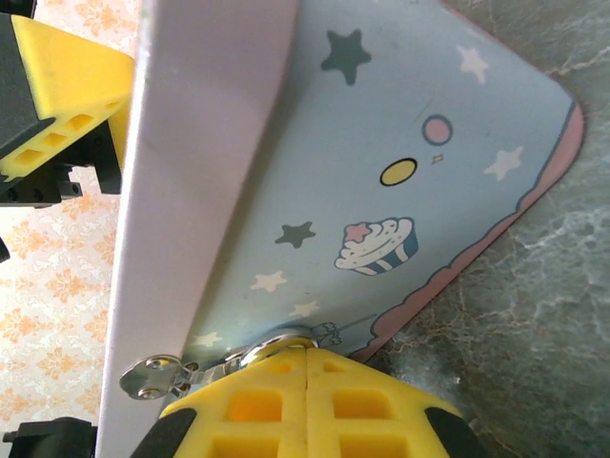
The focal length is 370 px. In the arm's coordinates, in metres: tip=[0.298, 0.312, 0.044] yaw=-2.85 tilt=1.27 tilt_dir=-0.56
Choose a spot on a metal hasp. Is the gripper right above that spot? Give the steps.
Metal hasp: at (157, 376)
Going straight down, the gripper lands at: (310, 366)
Gap right in the picture ≈ -0.010 m
Gap up in the picture ≈ -0.002 m
Picture right, in the arm's axes = (cos(yaw), sin(yaw)) = (cos(-2.85), sin(-2.85)) = (-0.958, -0.287)
Picture up, in the arm's axes = (-sin(yaw), cos(yaw)) = (0.287, -0.958)
Move = gap right × picture right + gap up × picture up = -0.010 × (-0.958, -0.287) + (-0.002) × (0.287, -0.958) = (0.009, 0.005) m
Target = tip + move = (0.298, 0.312) + (0.009, 0.005) = (0.307, 0.317) m
Distance to move = √(0.009² + 0.005²) = 0.010 m
Lined up (within 0.02 m)? 0.010 < 0.02, so yes
